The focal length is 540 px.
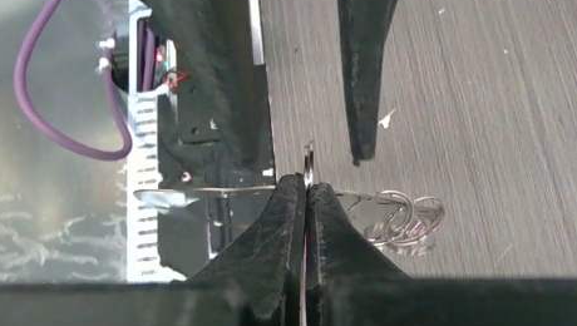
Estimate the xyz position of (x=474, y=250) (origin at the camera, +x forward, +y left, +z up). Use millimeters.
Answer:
(428, -148, -69)

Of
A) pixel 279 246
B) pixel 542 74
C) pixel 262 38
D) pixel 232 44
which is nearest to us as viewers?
pixel 279 246

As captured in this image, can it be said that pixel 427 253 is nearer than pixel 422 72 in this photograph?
Yes

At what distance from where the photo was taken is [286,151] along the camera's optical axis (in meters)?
0.47

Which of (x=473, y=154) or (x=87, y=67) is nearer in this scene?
(x=473, y=154)

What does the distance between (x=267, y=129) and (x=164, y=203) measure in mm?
107

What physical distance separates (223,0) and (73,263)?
39.5cm

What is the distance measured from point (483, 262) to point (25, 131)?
415 mm

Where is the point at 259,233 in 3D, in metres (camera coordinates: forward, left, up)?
(0.104, 0.005, -0.013)

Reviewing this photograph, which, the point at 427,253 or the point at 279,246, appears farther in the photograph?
the point at 427,253

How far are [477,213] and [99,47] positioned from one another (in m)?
0.37

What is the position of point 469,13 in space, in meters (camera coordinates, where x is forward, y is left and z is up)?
(0.485, -0.168, 0.139)

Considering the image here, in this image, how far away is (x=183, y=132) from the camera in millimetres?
477

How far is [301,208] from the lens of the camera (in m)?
0.12

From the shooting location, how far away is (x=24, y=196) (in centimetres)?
48.5

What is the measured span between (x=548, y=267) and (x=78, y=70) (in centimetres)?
44.6

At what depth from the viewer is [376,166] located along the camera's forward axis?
0.46 m

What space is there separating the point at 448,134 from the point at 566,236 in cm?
12.2

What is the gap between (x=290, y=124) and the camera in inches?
18.75

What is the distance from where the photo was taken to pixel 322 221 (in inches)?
4.37

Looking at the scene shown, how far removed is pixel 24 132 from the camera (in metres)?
0.50

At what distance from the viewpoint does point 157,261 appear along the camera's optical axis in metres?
0.46

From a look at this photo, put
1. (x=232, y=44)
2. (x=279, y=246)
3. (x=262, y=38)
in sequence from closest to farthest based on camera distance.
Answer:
(x=279, y=246) < (x=232, y=44) < (x=262, y=38)
